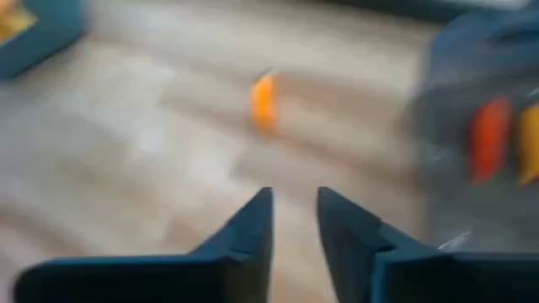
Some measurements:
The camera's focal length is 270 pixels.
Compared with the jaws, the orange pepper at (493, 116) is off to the right.
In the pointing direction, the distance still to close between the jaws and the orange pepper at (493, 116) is 108 mm.
